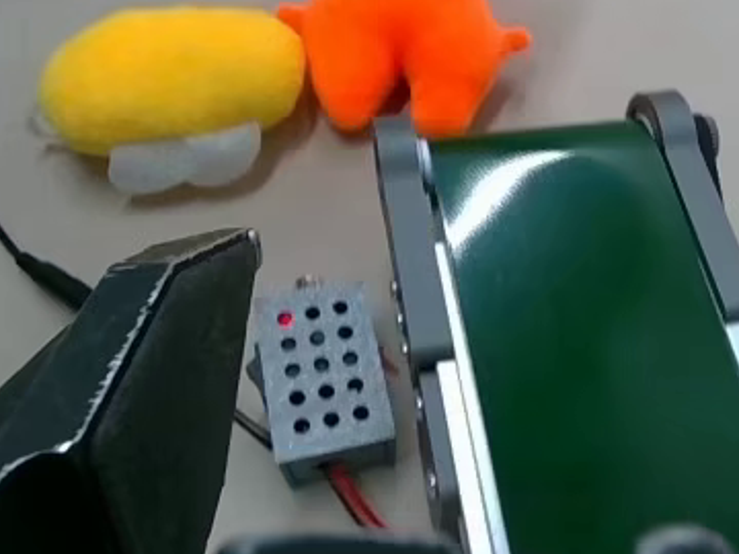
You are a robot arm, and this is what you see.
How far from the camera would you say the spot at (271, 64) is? 31.9 cm
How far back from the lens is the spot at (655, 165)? 26.3 cm
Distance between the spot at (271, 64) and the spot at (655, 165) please 15.3 cm
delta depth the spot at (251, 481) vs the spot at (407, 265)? 3.8 cm
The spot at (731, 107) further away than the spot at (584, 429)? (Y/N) Y
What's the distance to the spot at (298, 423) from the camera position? 26.3 cm
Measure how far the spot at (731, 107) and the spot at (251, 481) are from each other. 25.7 cm
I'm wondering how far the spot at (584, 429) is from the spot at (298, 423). 9.1 cm
